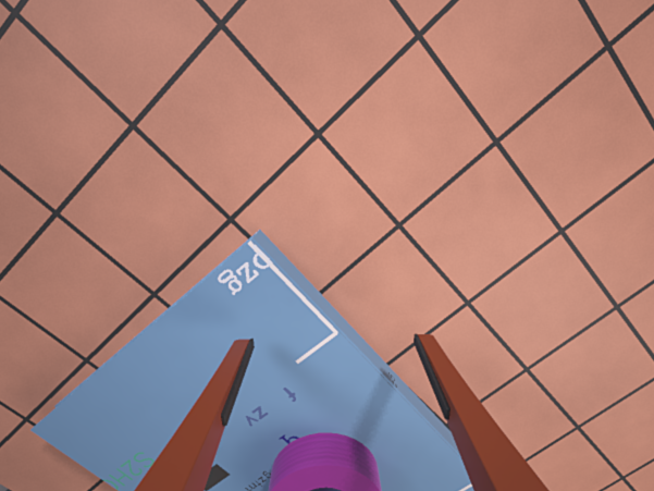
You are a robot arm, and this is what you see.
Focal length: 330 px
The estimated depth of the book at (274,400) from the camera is 7 inches.
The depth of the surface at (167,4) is 5 inches.
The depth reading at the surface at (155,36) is 5 inches.
